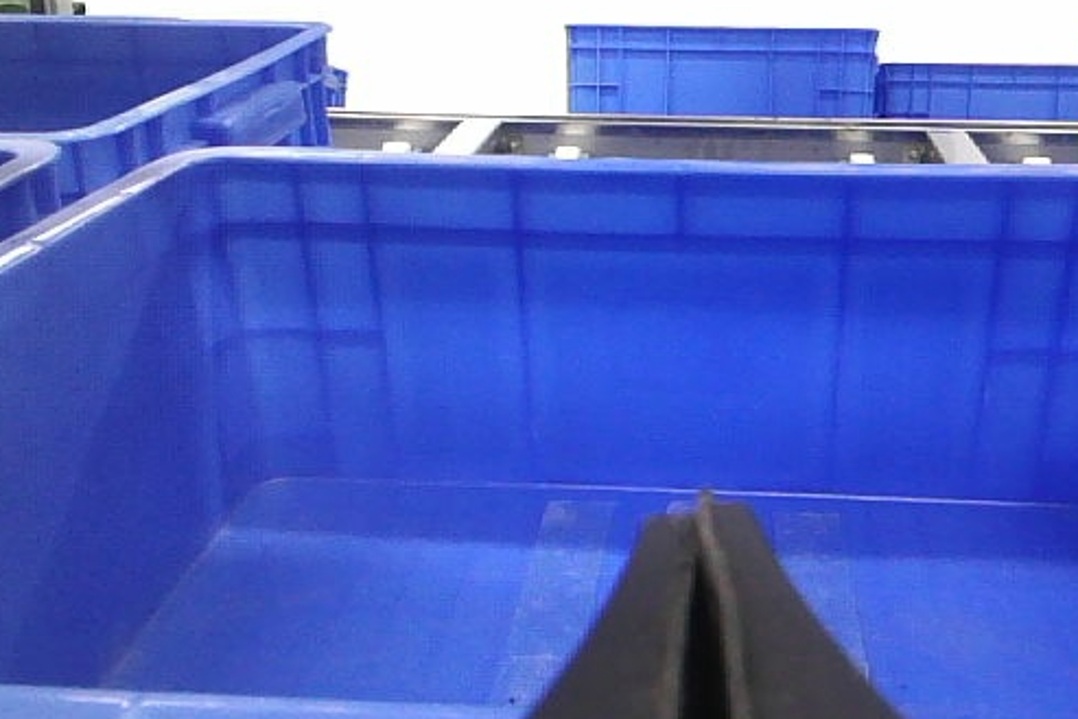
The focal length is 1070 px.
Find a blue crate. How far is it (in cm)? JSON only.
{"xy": [716, 71], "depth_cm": 150.7}
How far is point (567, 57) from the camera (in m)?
1.517
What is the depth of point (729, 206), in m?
0.451
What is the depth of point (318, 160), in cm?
45.4
